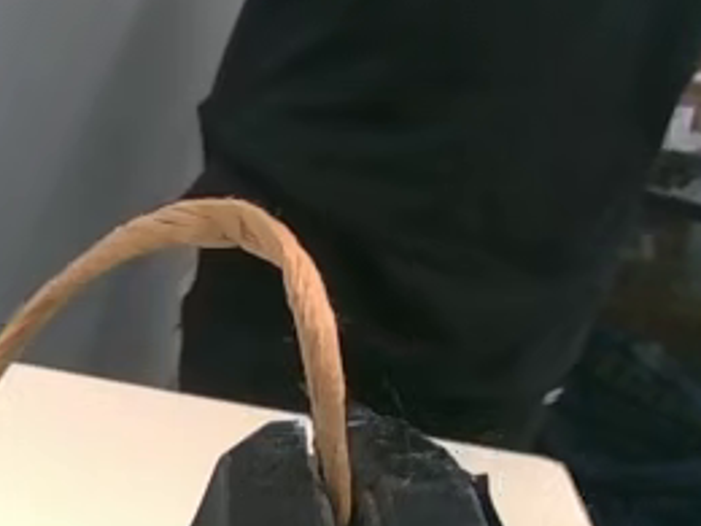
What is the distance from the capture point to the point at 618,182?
0.867 m

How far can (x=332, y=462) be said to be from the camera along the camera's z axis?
0.262ft

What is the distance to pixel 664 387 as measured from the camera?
1.176 meters

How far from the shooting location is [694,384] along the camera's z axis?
1188mm

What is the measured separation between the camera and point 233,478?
7.8 centimetres

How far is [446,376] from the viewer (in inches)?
33.66

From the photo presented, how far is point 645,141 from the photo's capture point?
0.870m

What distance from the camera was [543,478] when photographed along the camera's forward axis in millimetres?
717

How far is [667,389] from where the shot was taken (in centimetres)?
117.4
